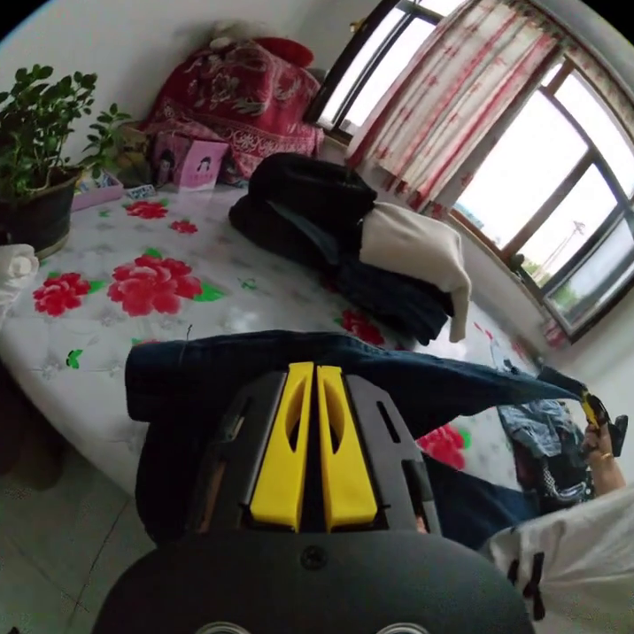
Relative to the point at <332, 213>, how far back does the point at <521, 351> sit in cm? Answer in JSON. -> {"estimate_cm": 110}
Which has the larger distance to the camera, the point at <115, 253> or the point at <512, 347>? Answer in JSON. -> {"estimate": "point at <512, 347>"}
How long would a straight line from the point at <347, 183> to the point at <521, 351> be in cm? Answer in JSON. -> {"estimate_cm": 217}
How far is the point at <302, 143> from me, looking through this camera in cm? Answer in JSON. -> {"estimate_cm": 142}
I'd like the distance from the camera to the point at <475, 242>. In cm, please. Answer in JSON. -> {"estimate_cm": 175}
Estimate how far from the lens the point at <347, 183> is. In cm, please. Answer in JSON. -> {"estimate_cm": 68}
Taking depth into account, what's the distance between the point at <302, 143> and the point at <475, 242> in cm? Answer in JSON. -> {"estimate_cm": 147}
